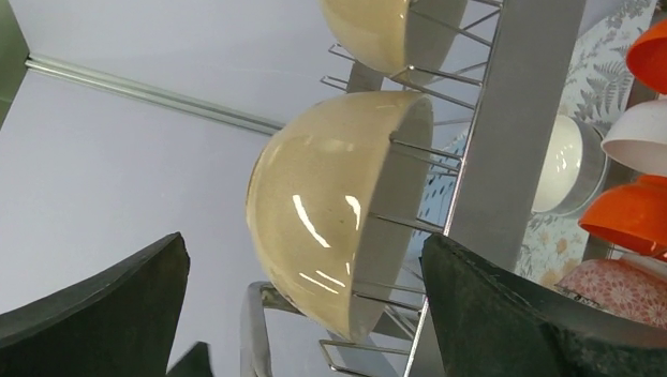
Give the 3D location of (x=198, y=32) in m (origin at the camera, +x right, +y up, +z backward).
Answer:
(-0.245, 0.284, -0.823)

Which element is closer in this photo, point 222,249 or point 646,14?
point 646,14

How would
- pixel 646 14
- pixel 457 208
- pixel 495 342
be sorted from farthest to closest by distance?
pixel 646 14 > pixel 457 208 > pixel 495 342

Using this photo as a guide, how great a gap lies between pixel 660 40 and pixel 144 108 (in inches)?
36.27

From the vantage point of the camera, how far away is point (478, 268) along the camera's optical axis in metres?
0.107

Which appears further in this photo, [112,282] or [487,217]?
[487,217]

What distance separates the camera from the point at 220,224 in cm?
97.5

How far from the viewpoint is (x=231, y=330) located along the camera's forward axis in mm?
913

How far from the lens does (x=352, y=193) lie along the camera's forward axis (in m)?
0.164

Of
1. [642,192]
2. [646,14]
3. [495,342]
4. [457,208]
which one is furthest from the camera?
[646,14]

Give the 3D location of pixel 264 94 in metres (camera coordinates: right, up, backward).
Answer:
(-0.147, 0.198, -0.971)

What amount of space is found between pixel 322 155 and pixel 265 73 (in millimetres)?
774

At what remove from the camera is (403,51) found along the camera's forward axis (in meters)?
0.208

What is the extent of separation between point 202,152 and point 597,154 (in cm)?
76.2

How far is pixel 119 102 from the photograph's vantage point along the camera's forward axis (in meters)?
0.993

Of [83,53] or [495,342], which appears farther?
[83,53]

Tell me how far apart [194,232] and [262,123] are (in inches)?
11.42

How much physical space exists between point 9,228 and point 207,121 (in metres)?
0.450

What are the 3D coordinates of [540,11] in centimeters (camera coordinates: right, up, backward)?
(7.4, 6.4, -16.9)

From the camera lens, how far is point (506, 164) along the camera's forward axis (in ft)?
0.548

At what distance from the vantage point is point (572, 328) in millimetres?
71

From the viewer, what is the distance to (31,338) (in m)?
0.063

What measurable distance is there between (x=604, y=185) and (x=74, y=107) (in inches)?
38.37
